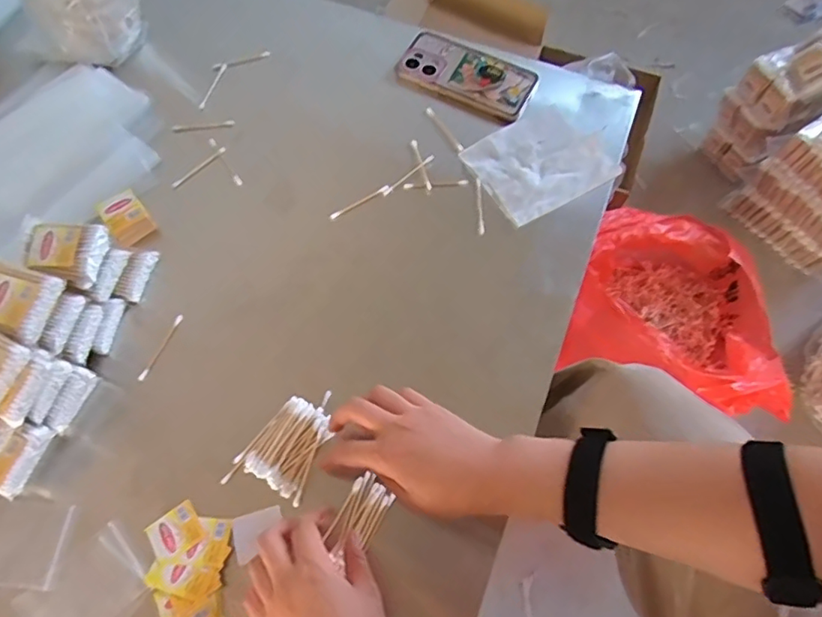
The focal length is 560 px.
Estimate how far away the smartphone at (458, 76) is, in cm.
68.2
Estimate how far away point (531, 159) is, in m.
0.633
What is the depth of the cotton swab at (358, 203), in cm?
61.8
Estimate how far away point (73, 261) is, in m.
0.515
